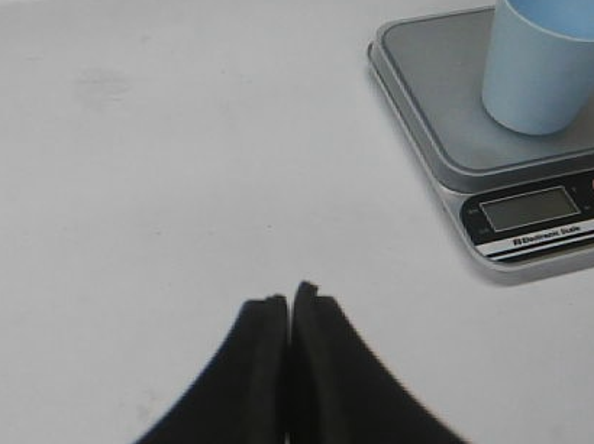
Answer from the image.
The distance between the lens and pixel (x=151, y=33) is 21.0 inches.
From the viewpoint of this photo, pixel (x=113, y=227) is 16.6 inches away.
From the lens, pixel (x=80, y=379) is about 14.4 inches away.
The segment joining pixel (x=113, y=227) and pixel (x=191, y=256) has a length of 2.0 inches.
Seen from the camera, pixel (x=191, y=256) lies at a depth of 16.2 inches.
